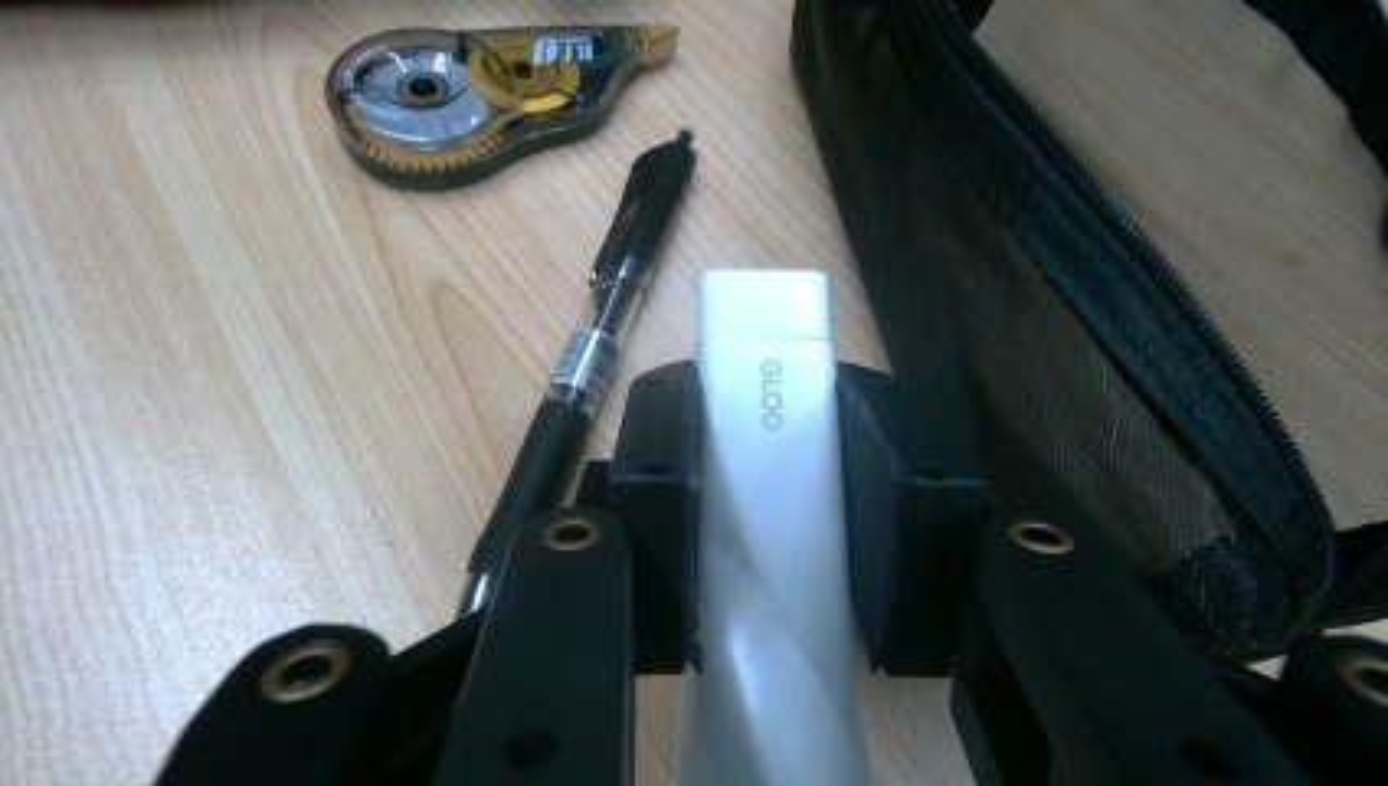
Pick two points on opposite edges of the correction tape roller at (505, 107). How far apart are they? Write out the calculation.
Actual span ~ 7.2 cm
Edge pixels: (332, 111), (610, 105)
Apparent span = sqrt((610 - 332)**2 + (111 - 105)**2) = 278 px
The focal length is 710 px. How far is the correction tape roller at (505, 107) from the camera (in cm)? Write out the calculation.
Distance from the camera = focal length * actual span / apparent span = 710 * 7.2 / 278 = 18.4 cm
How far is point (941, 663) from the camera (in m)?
0.079
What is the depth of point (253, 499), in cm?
14.1
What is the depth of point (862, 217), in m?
0.176
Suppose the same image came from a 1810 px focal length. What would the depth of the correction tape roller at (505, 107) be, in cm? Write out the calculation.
Distance from the camera = focal length * actual span / apparent span = 1810 * 7.2 / 278 = 46.9 cm
